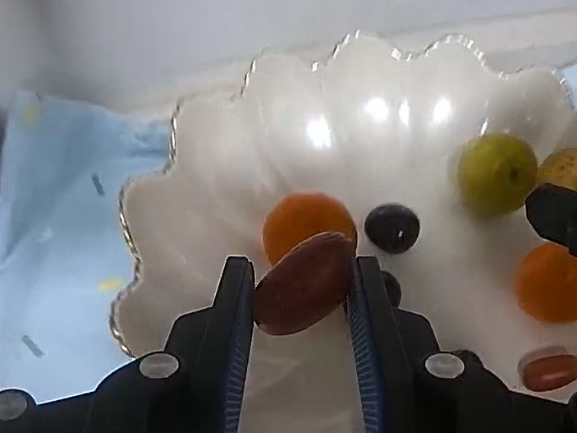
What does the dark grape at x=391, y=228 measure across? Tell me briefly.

The dark grape at x=391, y=228: about 30 mm.

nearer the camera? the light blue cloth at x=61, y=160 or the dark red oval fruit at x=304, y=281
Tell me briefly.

I'd say the dark red oval fruit.

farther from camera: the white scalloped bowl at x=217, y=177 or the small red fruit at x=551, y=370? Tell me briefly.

The farther one is the white scalloped bowl.

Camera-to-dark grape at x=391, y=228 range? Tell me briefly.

256 mm.

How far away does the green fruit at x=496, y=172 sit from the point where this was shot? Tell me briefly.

259 mm or so.

